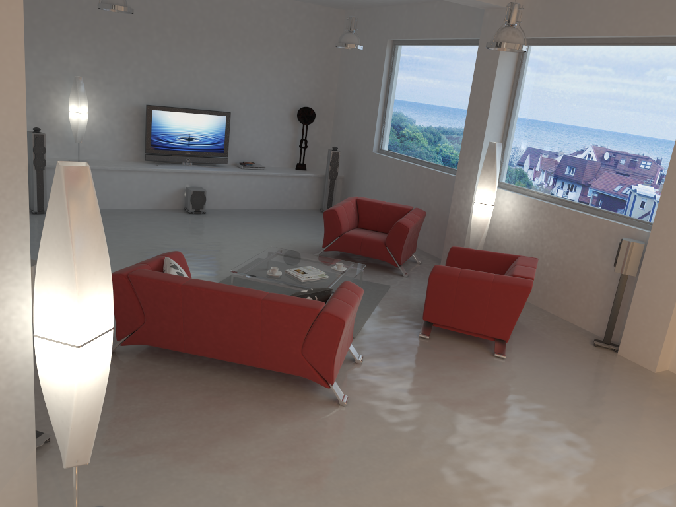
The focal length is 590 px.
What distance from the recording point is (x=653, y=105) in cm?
570

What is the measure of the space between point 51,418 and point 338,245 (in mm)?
5190

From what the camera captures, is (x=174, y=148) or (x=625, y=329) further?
(x=174, y=148)

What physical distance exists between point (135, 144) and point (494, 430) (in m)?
7.47

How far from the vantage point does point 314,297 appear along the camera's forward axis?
4.36m

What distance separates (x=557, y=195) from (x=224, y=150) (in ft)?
18.3

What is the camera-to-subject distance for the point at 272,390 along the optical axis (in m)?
4.31

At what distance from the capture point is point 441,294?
550 centimetres

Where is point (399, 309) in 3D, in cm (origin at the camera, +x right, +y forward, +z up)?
(66, 622, -60)

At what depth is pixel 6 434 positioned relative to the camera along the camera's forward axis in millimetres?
2746

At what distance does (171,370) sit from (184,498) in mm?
1435

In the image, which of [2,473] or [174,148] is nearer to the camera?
[2,473]

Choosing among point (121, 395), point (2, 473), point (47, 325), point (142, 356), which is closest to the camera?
point (47, 325)

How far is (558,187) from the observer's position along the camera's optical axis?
22.0 feet

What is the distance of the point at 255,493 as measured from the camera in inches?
127

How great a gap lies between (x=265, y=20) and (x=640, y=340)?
757cm

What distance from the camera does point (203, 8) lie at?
366 inches

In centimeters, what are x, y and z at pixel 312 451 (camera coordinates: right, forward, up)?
(-16, 365, -124)

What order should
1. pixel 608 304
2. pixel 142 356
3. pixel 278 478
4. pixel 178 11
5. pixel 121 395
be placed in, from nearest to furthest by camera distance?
pixel 278 478 → pixel 121 395 → pixel 142 356 → pixel 608 304 → pixel 178 11

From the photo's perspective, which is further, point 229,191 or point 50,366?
point 229,191

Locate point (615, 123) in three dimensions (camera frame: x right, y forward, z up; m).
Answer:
(2.87, 6.05, 1.35)

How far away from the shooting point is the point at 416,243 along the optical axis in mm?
8006

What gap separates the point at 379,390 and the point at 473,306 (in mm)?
1426
